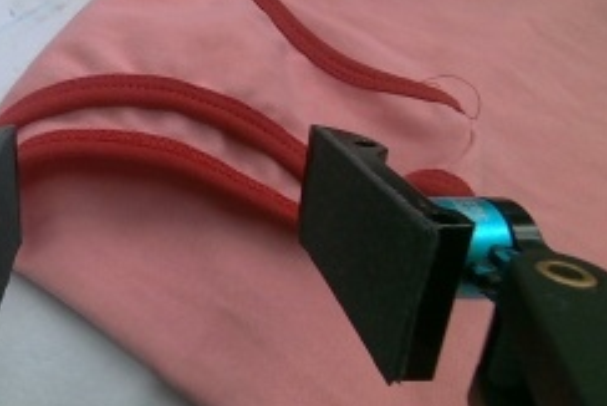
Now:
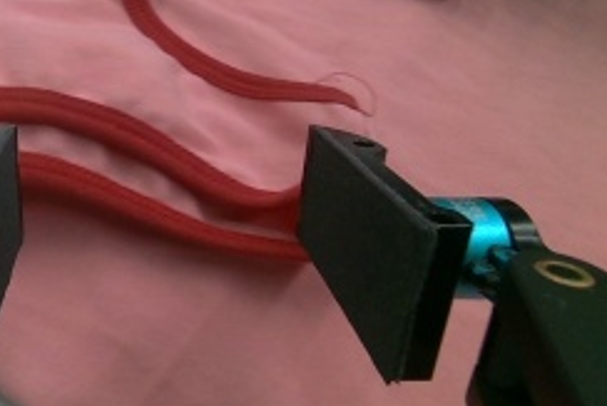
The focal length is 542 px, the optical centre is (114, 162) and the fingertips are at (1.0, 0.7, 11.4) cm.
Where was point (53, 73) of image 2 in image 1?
[177, 63]
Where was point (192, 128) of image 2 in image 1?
[300, 117]
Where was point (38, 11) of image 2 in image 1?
[157, 5]
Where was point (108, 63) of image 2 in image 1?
[227, 54]
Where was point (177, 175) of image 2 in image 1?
[287, 163]
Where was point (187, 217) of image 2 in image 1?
[294, 204]
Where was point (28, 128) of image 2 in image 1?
[155, 113]
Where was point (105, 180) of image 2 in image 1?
[223, 165]
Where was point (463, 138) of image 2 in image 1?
[562, 148]
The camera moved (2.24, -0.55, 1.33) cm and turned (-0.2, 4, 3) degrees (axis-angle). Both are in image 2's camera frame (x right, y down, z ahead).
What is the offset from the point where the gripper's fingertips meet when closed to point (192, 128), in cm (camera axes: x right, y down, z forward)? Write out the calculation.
In image 1: (300, 117)
Lens distortion: small
Corrected for the turn = (300, 117) rotated by (0.2, -4, -3) degrees = (256, 108)
Shift in x = 256 - 192 = 64 px
Pixels from centre = 256 - 114 = 142 px
Depth = (focal length * move right - pixels from centre * move ahead) / shift = (542 * 2.24 - 142 * 1.33) / 64 = (1214.08 - 188.86) / 64 = 1025.22 / 64 = 16.0 cm
Right of the camera = (x - centre x) * depth / focal length = (192 - 114) * 16.0 / 542 = 2.3 cm
Down from the camera = (y - centre y) * depth / focal length = (128 - 162) * 16.0 / 542 = -1.0 cm
From the fingertips = (right, down, depth) - fingertips = (2.3, -1.0, 16.0) - (1.0, 0.7, 11.4) = (1.3, -1.7, 4.6) cm
If I closed now, would that point be between the fingertips? no
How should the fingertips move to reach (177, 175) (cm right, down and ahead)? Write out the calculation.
In image 1: (287, 163)
Lens distortion: small
Corrected for the turn = (287, 163) rotated by (0.2, -4, -3) degrees = (246, 153)
Shift in x = 246 - 177 = 69 px
Pixels from centre = 246 - 114 = 132 px
Depth = (focal length * move right - pixels from centre * move ahead) / shift = (542 * 2.24 - 132 * 1.33) / 69 = (1214.08 - 175.56) / 69 = 1038.52 / 69 = 15.1 cm
Right of the camera = (x - centre x) * depth / focal length = (177 - 114) * 15.1 / 542 = 1.8 cm
Down from the camera = (y - centre y) * depth / focal length = (175 - 162) * 15.1 / 542 = 0.4 cm
From the fingertips = (right, down, depth) - fingertips = (1.8, 0.4, 15.1) - (1.0, 0.7, 11.4) = (0.8, -0.3, 3.7) cm
If I closed now, would that point be between the fingertips? no
